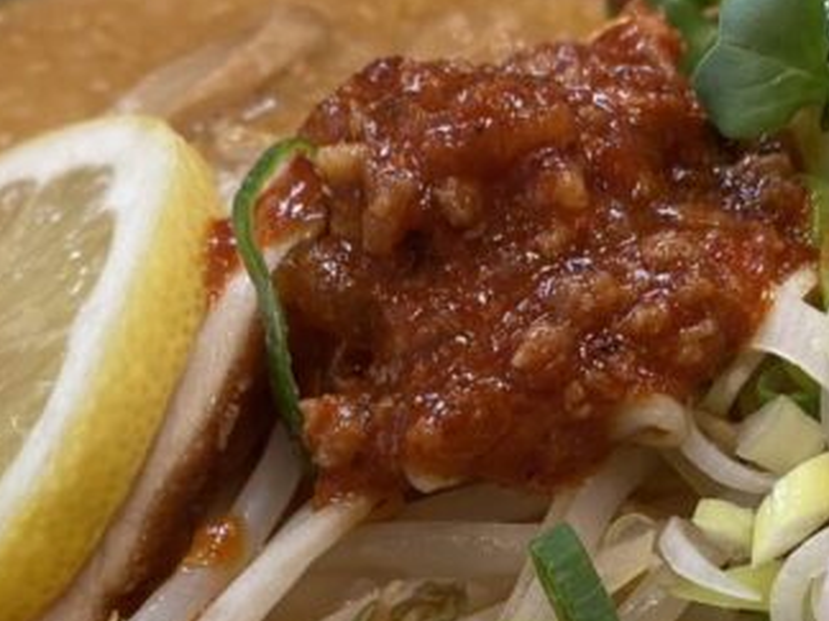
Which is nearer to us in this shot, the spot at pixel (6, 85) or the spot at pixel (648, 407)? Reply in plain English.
In the comparison between the spot at pixel (6, 85) and the spot at pixel (648, 407), the closer to the camera is the spot at pixel (648, 407).
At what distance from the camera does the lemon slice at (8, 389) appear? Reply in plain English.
From where the picture was taken, the lemon slice at (8, 389) is about 8.4 inches away.
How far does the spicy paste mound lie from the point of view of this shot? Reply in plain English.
From where the picture was taken, the spicy paste mound is about 8.0 inches away.
